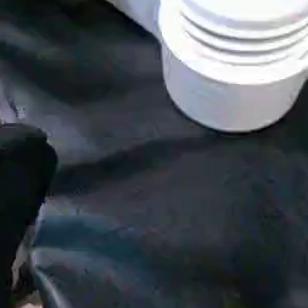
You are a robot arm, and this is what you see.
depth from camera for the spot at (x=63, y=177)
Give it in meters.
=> The camera sees the spot at (x=63, y=177) at a depth of 0.173 meters.
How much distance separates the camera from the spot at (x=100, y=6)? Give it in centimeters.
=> The camera sees the spot at (x=100, y=6) at a depth of 20.5 centimeters.
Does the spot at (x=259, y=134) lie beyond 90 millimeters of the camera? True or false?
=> True.
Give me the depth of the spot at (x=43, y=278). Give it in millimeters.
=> The range from the camera to the spot at (x=43, y=278) is 158 millimeters.
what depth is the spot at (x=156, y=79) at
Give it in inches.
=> The estimated depth of the spot at (x=156, y=79) from the camera is 7.5 inches.
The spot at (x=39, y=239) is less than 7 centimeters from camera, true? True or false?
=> False.
